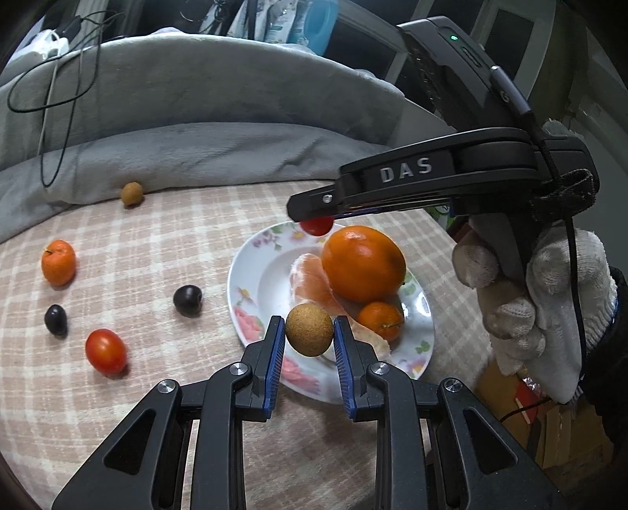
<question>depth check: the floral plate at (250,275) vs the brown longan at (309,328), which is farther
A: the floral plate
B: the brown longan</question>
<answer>A</answer>
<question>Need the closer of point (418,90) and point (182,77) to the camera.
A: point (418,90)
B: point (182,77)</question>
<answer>B</answer>
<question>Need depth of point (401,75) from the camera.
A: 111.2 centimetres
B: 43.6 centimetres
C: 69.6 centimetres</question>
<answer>A</answer>
